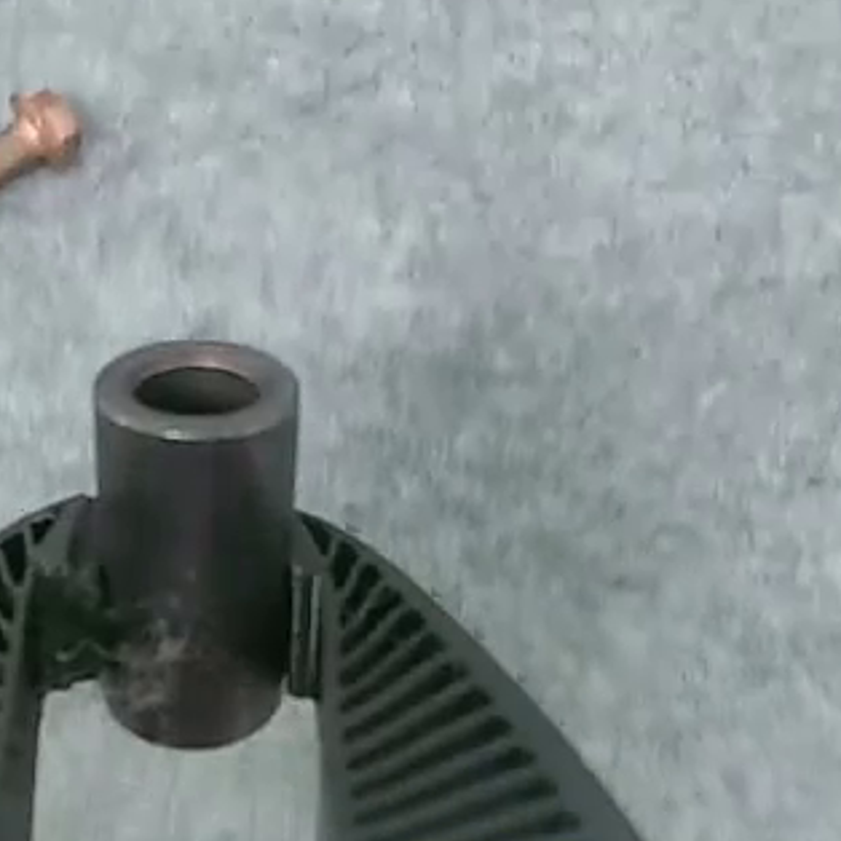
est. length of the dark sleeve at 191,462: 4 centimeters
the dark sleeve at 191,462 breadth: 2 centimeters
